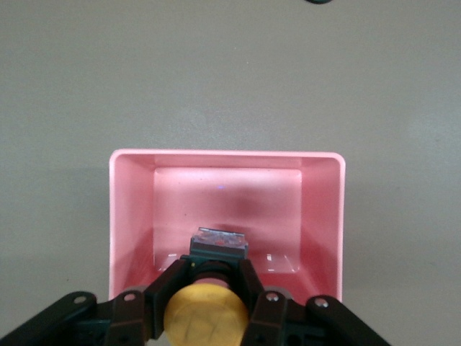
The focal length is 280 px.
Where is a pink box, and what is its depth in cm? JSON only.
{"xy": [227, 195], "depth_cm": 23.8}
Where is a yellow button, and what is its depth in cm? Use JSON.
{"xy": [204, 316], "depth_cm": 12.0}
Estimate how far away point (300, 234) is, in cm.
24.1
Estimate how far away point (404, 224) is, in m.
0.245
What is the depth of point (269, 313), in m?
0.103
